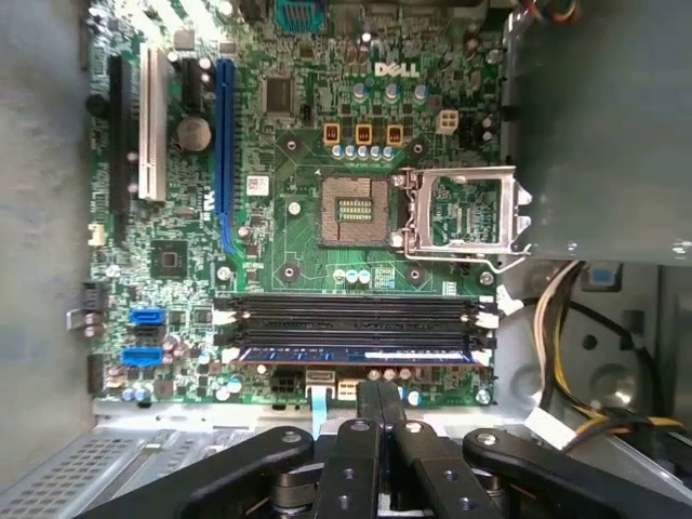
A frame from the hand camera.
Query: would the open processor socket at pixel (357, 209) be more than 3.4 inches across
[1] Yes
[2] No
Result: 2
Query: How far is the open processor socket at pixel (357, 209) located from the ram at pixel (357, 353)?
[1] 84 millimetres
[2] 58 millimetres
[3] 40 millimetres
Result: 1
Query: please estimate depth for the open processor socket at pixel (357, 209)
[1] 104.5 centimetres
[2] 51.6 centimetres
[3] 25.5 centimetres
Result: 3
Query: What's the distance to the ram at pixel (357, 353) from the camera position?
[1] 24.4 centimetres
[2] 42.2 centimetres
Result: 1
